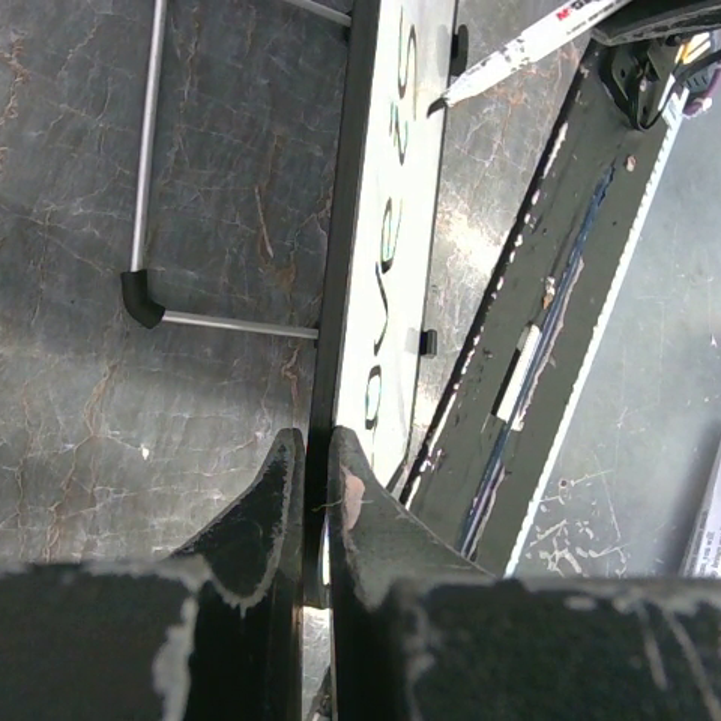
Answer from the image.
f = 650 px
Is the marker at (529, 51) right of the gripper or left of it?
Answer: right
Question for the scene: gripper goes 7.5in ahead in its facing direction — is the marker at (529, 51) still beyond it? (yes/no)
Answer: no
